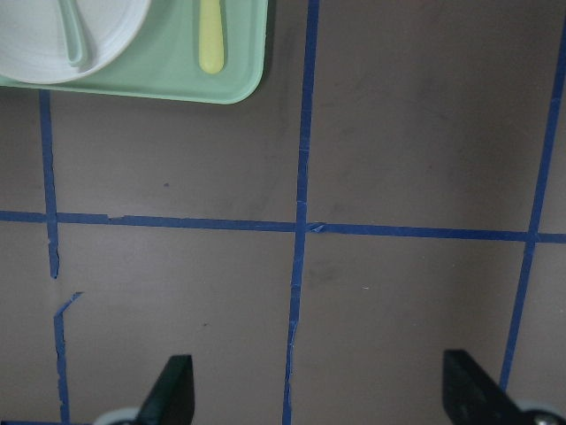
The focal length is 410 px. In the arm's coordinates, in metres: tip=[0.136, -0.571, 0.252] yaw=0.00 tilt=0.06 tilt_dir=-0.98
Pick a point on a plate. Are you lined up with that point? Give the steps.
Plate: pixel (32, 42)
Going straight down, the gripper lands at: (291, 234)
Gap right in the picture ≈ -0.221 m
Gap up in the picture ≈ 0.182 m
Picture right, in the arm's axes = (cos(yaw), sin(yaw)) = (cos(0.00), sin(0.00)) = (1.000, 0.000)
Picture up, in the arm's axes = (-sin(yaw), cos(yaw)) = (0.000, 1.000)
Move = gap right · picture right + gap up · picture up = -0.221 · (1.000, 0.000) + 0.182 · (0.000, 1.000) = (-0.221, 0.182) m
Goal = tip + move = (0.136, -0.571) + (-0.221, 0.182) = (-0.085, -0.389) m
Length of the move = √((-0.221)² + 0.182²) = 0.286 m
Lined up (within 0.02 m)? 0.286 ≥ 0.02, so no
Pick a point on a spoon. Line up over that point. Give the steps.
Spoon: pixel (77, 52)
Going straight down, the gripper lands at: (291, 234)
Gap right in the picture ≈ -0.181 m
Gap up in the picture ≈ 0.171 m
Picture right, in the arm's axes = (cos(yaw), sin(yaw)) = (cos(0.00), sin(0.00)) = (1.000, 0.000)
Picture up, in the arm's axes = (-sin(yaw), cos(yaw)) = (0.000, 1.000)
Move = gap right · picture right + gap up · picture up = -0.181 · (1.000, 0.000) + 0.171 · (0.000, 1.000) = (-0.181, 0.171) m
Goal = tip + move = (0.136, -0.571) + (-0.181, 0.171) = (-0.045, -0.400) m
Length of the move = √((-0.181)² + 0.171²) = 0.249 m
Lined up to begin with (within 0.02 m)? 0.249 ≥ 0.02, so no
